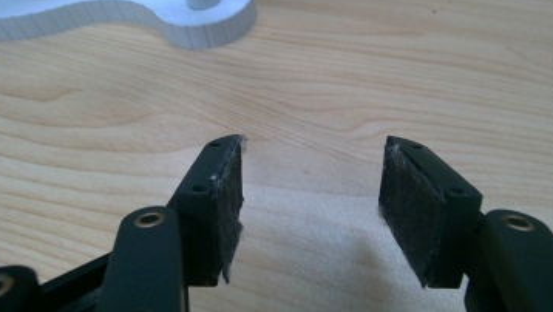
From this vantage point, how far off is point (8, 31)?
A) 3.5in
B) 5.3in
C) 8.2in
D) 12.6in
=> C
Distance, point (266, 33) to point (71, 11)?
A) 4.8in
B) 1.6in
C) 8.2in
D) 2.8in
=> A
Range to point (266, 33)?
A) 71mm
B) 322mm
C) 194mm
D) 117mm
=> C
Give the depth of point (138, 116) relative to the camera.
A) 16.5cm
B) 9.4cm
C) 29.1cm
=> A
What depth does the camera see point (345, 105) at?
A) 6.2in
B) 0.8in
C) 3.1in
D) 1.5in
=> A
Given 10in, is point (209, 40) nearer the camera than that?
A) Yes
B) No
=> A
